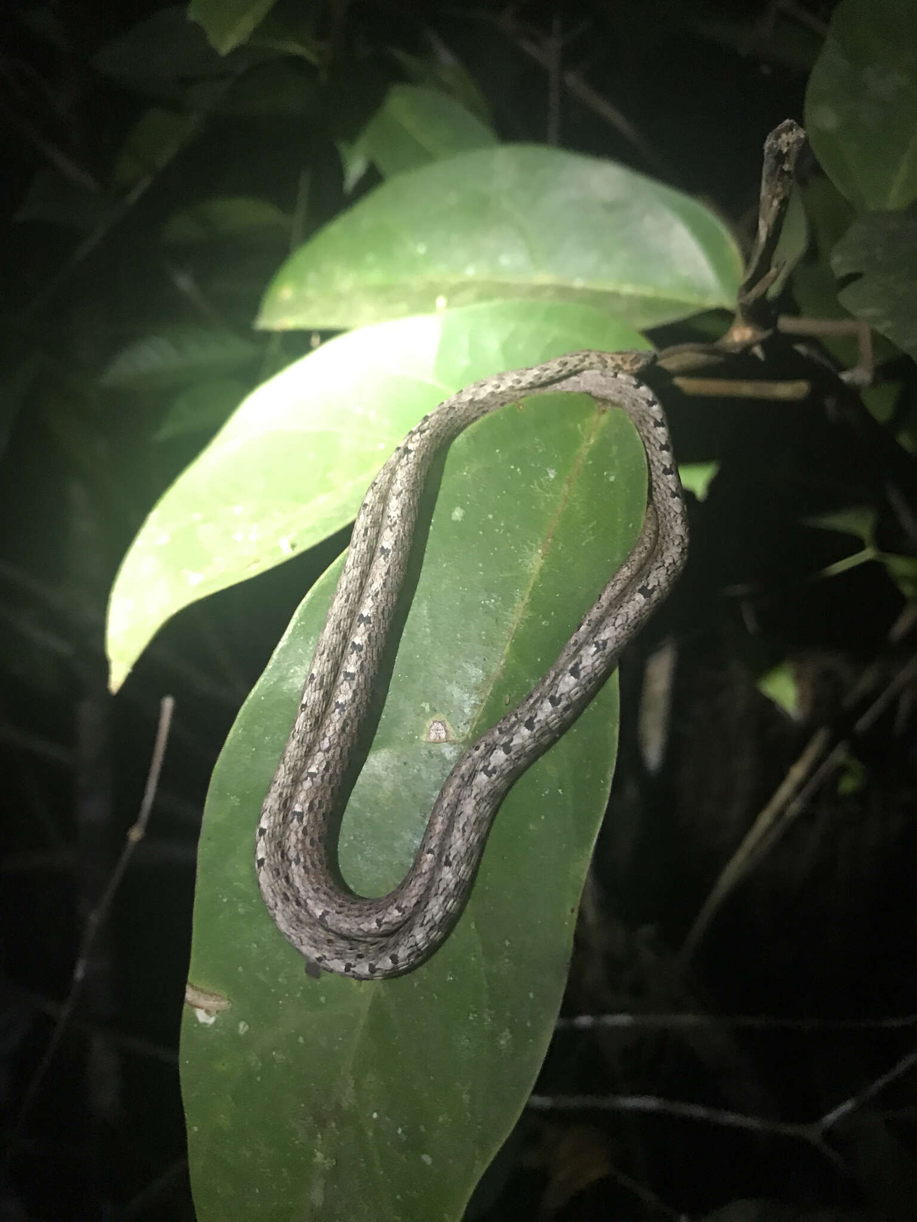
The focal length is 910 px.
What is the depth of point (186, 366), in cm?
20.4
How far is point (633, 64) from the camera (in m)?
0.20
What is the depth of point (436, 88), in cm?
19.7
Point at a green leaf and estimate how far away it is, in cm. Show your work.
Location: (320, 452)
Edges: (111, 599), (574, 306)
Span in pixels = sqrt((574 - 111)^2 + (599 - 306)^2) = 548 px
True span: about 9.5 cm
Distance = focal length * true span / span in pixels = 910 * 9.5 / 548 = 15.8 cm
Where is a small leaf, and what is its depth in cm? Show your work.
Location: (511, 243)
Edges: (284, 265), (724, 233)
Span in pixels = sqrt((724 - 284)^2 + (265 - 233)^2) = 441 px
True span: about 8.5 cm
Distance = focal length * true span / span in pixels = 910 * 8.5 / 441 = 17.5 cm
